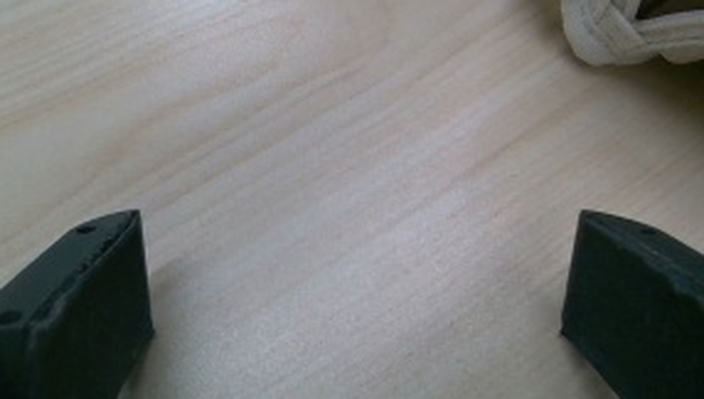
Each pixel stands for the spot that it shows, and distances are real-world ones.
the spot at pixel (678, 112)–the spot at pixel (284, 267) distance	10.5 centimetres
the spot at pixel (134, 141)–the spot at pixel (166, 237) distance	2.7 centimetres
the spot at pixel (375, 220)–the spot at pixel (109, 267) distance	5.9 centimetres
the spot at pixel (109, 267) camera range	7.6 centimetres
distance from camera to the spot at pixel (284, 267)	11.1 centimetres
